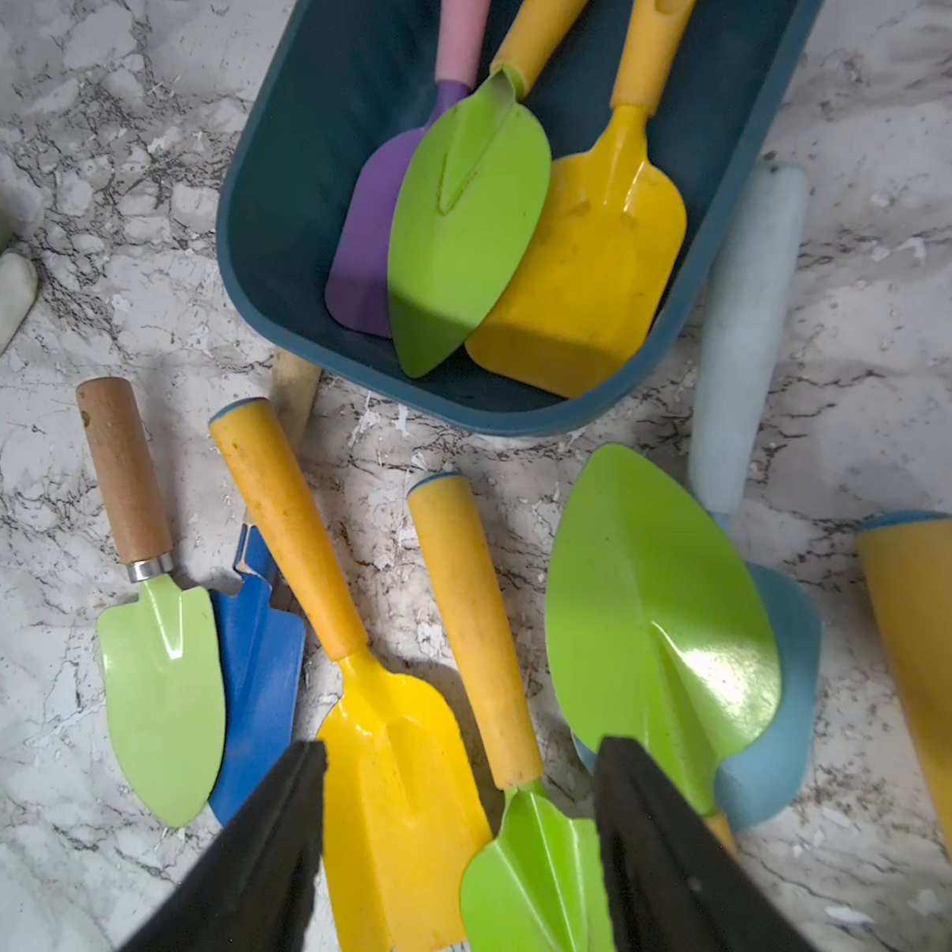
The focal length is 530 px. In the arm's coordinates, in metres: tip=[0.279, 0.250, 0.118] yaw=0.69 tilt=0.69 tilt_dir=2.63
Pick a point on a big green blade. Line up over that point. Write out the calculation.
Big green blade: at (662, 608)
Where the gripper would land: (535, 670)
Gap right in the image ≈ 0.044 m
Gap up in the image ≈ 0.023 m
Image right, in the arm's axes = (cos(yaw), sin(yaw)) = (cos(0.69), sin(0.69)) = (0.771, 0.637)
Image up, in the arm's axes = (-sin(yaw), cos(yaw)) = (-0.637, 0.771)
Move = gap right * image right + gap up * image up = 0.044 * (0.771, 0.637) + 0.023 * (-0.637, 0.771) = (0.019, 0.046) m
Goal = tip + move = (0.279, 0.250) + (0.019, 0.046) = (0.298, 0.296) m
Distance to move = sqrt(0.019^2 + 0.046^2) = 0.050 m
Lined up before the move (within 0.02 m)? 0.050 >= 0.02, so no
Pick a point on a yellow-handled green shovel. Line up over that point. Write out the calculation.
Yellow-handled green shovel: at (472, 628)
Where the gripper would land: (535, 670)
Gap right in the image ≈ -0.018 m
Gap up in the image ≈ 0.016 m
Image right, in the arm's axes = (cos(yaw), sin(yaw)) = (cos(0.69), sin(0.69)) = (0.771, 0.637)
Image up, in the arm's axes = (-sin(yaw), cos(yaw)) = (-0.637, 0.771)
Move = gap right * image right + gap up * image up = -0.018 * (0.771, 0.637) + 0.016 * (-0.637, 0.771) = (-0.024, 0.001) m
Goal = tip + move = (0.279, 0.250) + (-0.024, 0.001) = (0.255, 0.251) m
Distance to move = sqrt((-0.024)^2 + 0.001^2) = 0.024 m
Lined up before the move (within 0.02 m)? 0.024 >= 0.02, so no
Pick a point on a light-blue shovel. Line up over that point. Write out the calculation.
Light-blue shovel: at (746, 331)
Where the gripper would land: (535, 670)
Gap right in the image ≈ 0.071 m
Gap up in the image ≈ 0.103 m
Image right, in the arm's axes = (cos(yaw), sin(yaw)) = (cos(0.69), sin(0.69)) = (0.771, 0.637)
Image up, in the arm's axes = (-sin(yaw), cos(yaw)) = (-0.637, 0.771)
Move = gap right * image right + gap up * image up = 0.071 * (0.771, 0.637) + 0.103 * (-0.637, 0.771) = (-0.011, 0.125) m
Goal = tip + move = (0.279, 0.250) + (-0.011, 0.125) = (0.268, 0.375) m
Distance to move = sqrt((-0.011)^2 + 0.125^2) = 0.125 m
Lined up before the move (within 0.02 m)? 0.125 >= 0.02, so no
